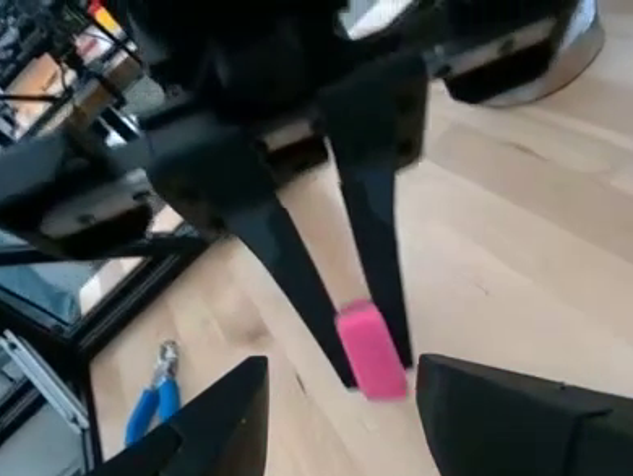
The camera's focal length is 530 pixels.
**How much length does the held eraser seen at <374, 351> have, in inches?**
1.1

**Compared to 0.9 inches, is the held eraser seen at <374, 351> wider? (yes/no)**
no

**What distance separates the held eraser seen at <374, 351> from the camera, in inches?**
5.7

